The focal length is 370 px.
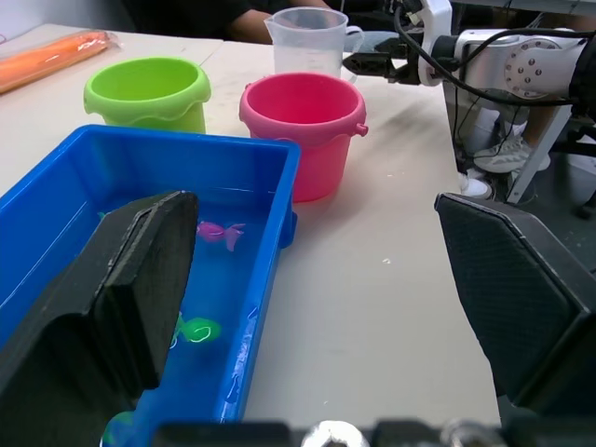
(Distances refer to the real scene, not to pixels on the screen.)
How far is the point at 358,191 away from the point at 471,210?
0.31 metres

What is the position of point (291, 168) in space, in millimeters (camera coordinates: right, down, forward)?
(-3, -40, 278)

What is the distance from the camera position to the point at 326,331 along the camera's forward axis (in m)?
0.26

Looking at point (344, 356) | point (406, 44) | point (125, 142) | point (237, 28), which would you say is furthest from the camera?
point (237, 28)

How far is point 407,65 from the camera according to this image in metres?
0.46

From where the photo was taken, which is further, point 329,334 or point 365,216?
point 365,216

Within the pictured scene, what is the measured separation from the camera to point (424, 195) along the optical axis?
38.1 centimetres

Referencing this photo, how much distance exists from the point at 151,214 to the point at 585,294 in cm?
7.7

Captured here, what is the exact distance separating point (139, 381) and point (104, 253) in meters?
0.03

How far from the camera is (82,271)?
5.8 cm

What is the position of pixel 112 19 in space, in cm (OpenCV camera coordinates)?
(-41.7, -46.2, 82.4)

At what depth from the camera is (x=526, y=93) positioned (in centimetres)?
38.1

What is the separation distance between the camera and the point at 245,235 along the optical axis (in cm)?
32.2

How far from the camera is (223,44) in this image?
712 millimetres

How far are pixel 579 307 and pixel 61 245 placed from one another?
1.081ft

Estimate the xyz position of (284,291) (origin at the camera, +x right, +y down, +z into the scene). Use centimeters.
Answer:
(-0.8, 5.6, 28.5)

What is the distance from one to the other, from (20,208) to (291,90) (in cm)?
26.2

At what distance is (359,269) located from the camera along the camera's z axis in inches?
12.04

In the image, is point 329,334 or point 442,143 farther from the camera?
point 442,143

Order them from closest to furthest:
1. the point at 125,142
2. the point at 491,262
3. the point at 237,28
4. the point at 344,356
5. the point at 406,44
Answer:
the point at 491,262
the point at 344,356
the point at 125,142
the point at 406,44
the point at 237,28

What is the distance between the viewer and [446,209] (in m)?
0.09

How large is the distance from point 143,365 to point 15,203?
24.6 centimetres
